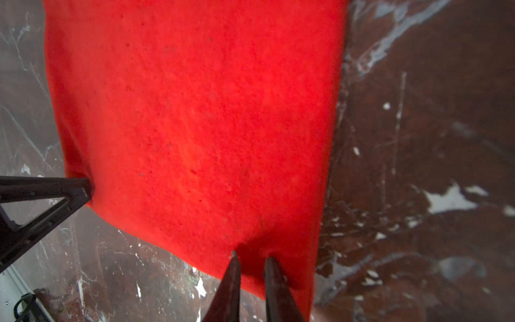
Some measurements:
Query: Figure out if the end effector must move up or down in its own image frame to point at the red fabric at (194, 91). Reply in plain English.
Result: Shift up, then it points at the red fabric.
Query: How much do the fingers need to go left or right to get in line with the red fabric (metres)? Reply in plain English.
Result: Approximately 0.030 m to the left.
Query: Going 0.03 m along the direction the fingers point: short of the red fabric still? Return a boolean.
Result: true
